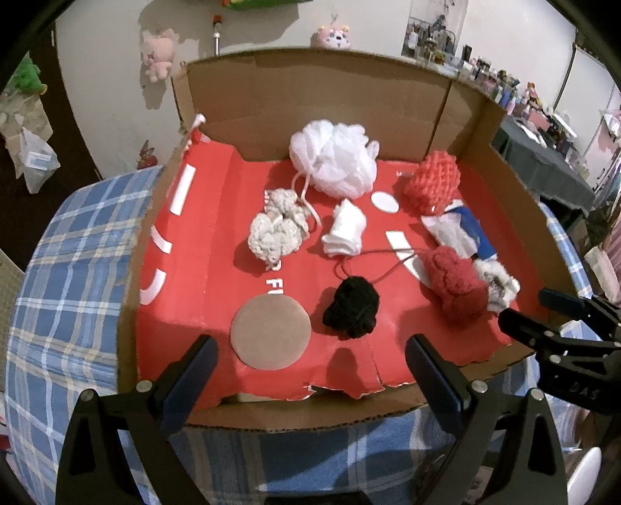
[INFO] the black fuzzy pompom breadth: 29 mm.
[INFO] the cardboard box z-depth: 189 mm.
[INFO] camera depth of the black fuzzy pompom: 139 mm.
